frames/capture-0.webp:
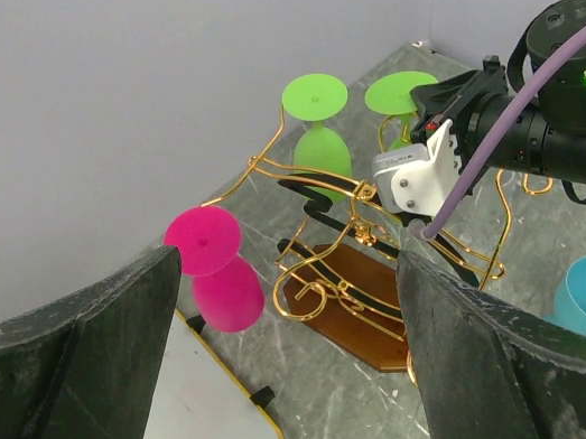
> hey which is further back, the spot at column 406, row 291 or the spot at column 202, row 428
That's the spot at column 202, row 428.
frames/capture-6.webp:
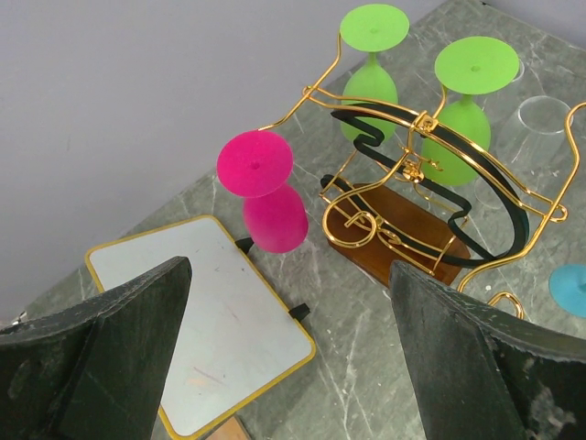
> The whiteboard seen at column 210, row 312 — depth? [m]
The camera is 0.490 m from the whiteboard seen at column 210, row 312.
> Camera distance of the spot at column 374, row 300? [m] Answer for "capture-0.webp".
The camera is 0.610 m from the spot at column 374, row 300.
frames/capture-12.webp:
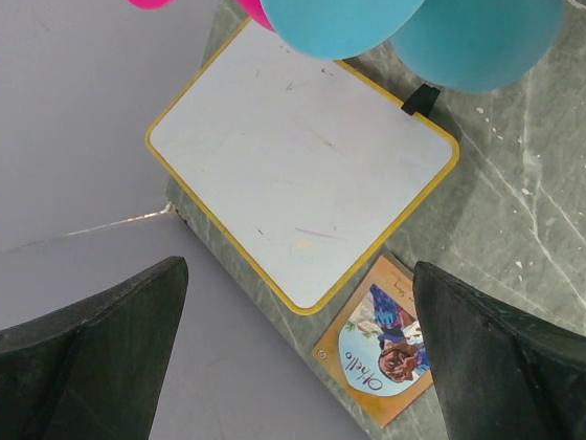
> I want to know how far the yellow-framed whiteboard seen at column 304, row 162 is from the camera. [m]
It's roughly 0.405 m from the lens.
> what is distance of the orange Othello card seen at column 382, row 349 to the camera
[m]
Depth: 0.481 m.
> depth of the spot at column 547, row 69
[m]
Somewhere near 0.323 m.
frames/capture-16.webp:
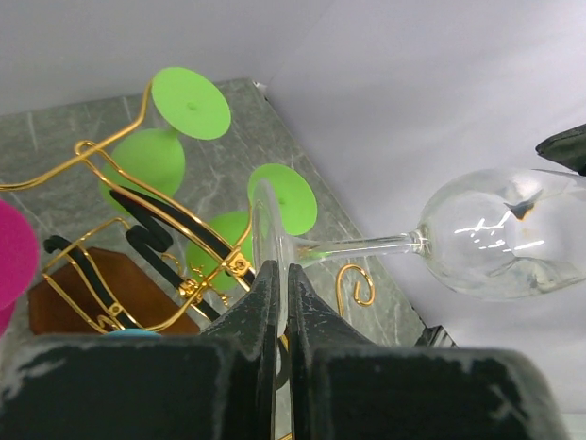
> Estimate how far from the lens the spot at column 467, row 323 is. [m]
The camera is 0.830 m from the spot at column 467, row 323.
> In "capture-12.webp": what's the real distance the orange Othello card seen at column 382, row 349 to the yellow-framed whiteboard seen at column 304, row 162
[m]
I'd say 0.242 m.
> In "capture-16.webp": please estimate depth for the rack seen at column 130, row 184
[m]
The rack seen at column 130, row 184 sits about 0.280 m away.
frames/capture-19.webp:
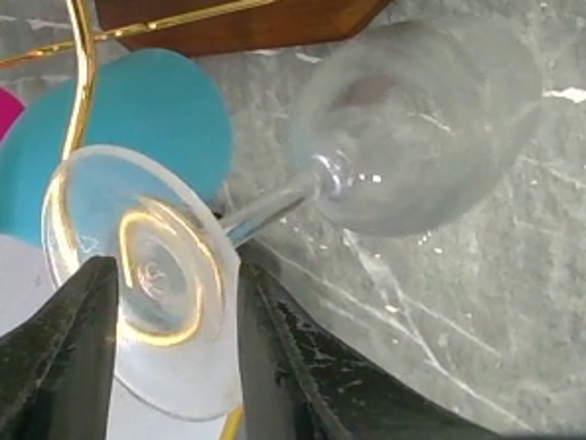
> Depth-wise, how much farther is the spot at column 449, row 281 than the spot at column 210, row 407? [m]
Roughly 0.245 m farther from the camera.
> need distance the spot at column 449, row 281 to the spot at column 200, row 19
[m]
Straight line: 0.202 m.
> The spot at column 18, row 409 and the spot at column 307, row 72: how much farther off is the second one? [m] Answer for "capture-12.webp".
Just about 0.368 m.
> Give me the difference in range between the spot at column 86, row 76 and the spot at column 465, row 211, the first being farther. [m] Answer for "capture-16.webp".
The spot at column 86, row 76 is farther by 0.357 m.
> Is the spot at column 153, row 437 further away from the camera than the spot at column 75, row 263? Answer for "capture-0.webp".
No.
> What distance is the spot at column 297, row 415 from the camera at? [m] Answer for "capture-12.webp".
I'd estimate 0.560 m.
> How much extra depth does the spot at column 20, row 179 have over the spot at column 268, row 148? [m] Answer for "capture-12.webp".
Close to 0.111 m.
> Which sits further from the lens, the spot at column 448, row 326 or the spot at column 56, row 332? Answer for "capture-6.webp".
The spot at column 448, row 326 is more distant.
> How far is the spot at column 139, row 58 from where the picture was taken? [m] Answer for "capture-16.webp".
Depth: 0.573 m.
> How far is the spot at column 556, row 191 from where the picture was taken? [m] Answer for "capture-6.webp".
0.557 m from the camera.
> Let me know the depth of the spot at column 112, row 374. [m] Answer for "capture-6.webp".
Close to 0.085 m.
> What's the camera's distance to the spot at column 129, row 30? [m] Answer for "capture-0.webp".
0.524 m, roughly.
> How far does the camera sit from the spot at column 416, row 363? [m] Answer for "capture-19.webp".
Maybe 0.456 m.
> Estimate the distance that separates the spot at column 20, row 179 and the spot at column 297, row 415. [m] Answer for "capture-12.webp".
0.482 m
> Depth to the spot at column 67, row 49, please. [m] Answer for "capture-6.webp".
It's roughly 0.419 m from the lens.
